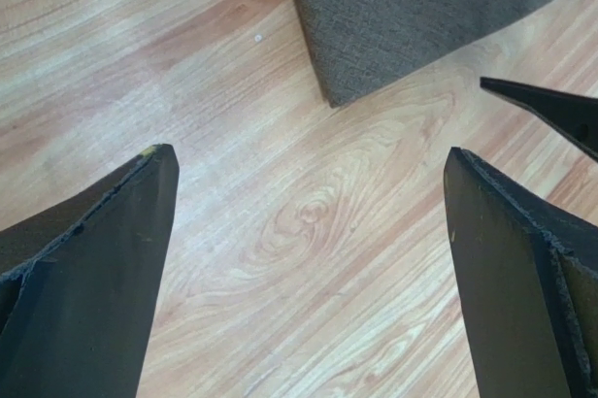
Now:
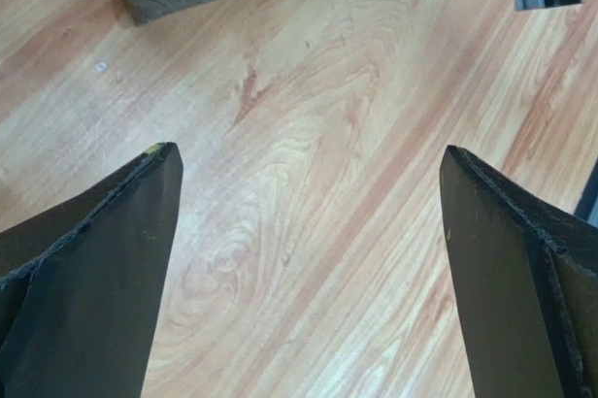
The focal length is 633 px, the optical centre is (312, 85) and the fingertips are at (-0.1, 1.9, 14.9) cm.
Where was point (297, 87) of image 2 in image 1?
[391, 95]
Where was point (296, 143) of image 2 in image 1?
[381, 138]
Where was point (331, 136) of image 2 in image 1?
[408, 141]
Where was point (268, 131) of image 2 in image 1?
[362, 123]
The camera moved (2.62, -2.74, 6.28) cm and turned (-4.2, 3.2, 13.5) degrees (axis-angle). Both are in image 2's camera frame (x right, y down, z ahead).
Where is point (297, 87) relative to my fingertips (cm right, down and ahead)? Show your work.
Same point in image 1: (391, 95)
Lens distortion: small
Without the rotation = (391, 95) rotated by (4.2, -3.2, -13.5) degrees = (350, 34)
Disparity in x = 350 - 297 = 53 px
Pixels from centre = 350 - 312 = 38 px
Depth = (focal length * move right - pixels from centre * move ahead) / disparity = (633 * 2.62 - 38 * 6.28) / 53 = (1658.46 - 238.64) / 53 = 1419.82 / 53 = 26.8 cm
Right of the camera = (x - centre x) * depth / focal length = (297 - 312) * 26.8 / 633 = -0.6 cm
Down from the camera = (y - centre y) * depth / focal length = (87 - 85) * 26.8 / 633 = 0.1 cm
Offset = (right, down, depth) - fingertips = (-0.6, 0.1, 26.8) - (-0.1, 1.9, 14.9) = (-0.5, -1.8, 11.9) cm
Between the fingers? no
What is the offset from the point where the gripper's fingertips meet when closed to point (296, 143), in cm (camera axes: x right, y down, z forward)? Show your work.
Same point in image 1: (381, 138)
Lens distortion: small
Without the rotation = (381, 138) rotated by (4.2, -3.2, -13.5) degrees = (351, 78)
Disparity in y = 78 - 143 = -65 px
Pixels from centre = 78 - 85 = -7 px
Depth = (focal length * move down - pixels from centre * move ahead) / disparity = (633 * (-2.74) - (-7) * 6.28) / (-65) = (-1734.42 - (-43.96)) / (-65) = -1690.46 / (-65) = 26.0 cm
Right of the camera = (x - centre x) * depth / focal length = (296 - 312) * 26.0 / 633 = -0.7 cm
Down from the camera = (y - centre y) * depth / focal length = (143 - 85) * 26.0 / 633 = 2.4 cm
Offset = (right, down, depth) - fingertips = (-0.7, 2.4, 26.0) - (-0.1, 1.9, 14.9) = (-0.6, 0.5, 11.1) cm
Between the fingers? no
